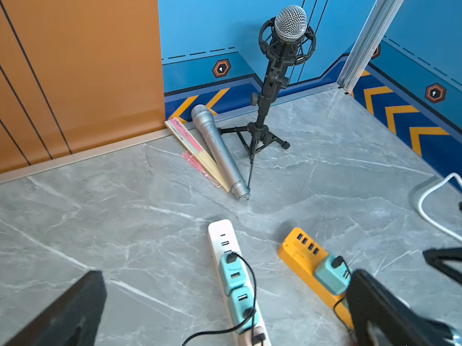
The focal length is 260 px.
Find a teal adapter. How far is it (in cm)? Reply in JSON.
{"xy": [333, 271], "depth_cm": 35.0}
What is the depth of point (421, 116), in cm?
67.4
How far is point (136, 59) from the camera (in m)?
0.46
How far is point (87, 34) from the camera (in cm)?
39.7
